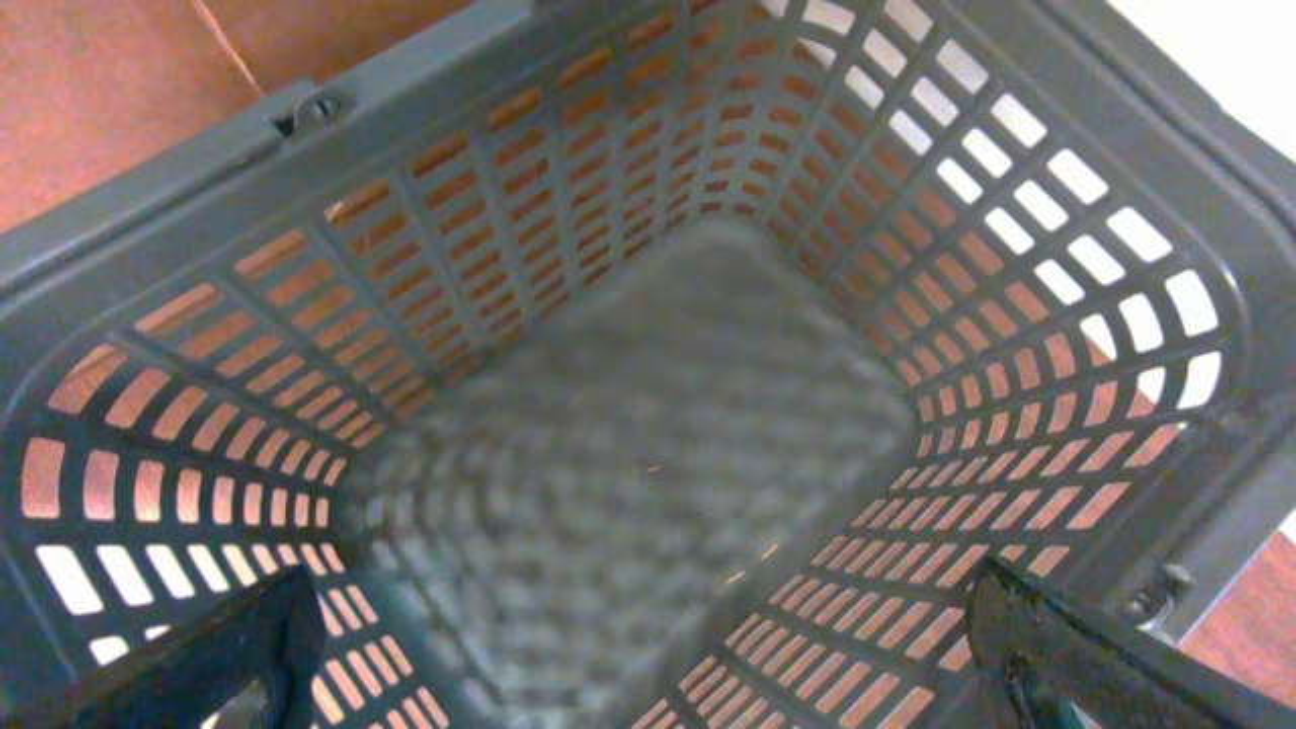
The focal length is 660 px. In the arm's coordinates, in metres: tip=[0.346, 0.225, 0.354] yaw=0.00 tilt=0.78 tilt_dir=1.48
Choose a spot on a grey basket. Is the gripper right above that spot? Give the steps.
Grey basket: pixel (898, 221)
Going straight down, the gripper lands at: (597, 589)
Offset right in the picture: about 0.161 m
Offset up in the picture: about 0.199 m
Picture right, in the arm's axes = (cos(yaw), sin(yaw)) = (cos(0.00), sin(0.00)) = (1.000, 0.000)
Picture up, in the arm's axes = (-sin(yaw), cos(yaw)) = (0.000, 1.000)
Move = offset right * picture right + offset up * picture up = 0.161 * (1.000, 0.000) + 0.199 * (0.000, 1.000) = (0.161, 0.199) m
Target = tip + move = (0.346, 0.225) + (0.161, 0.199) = (0.507, 0.424) m
Distance to move = sqrt(0.161^2 + 0.199^2) = 0.256 m
Lined up (within 0.02 m)? 0.256 >= 0.02, so no
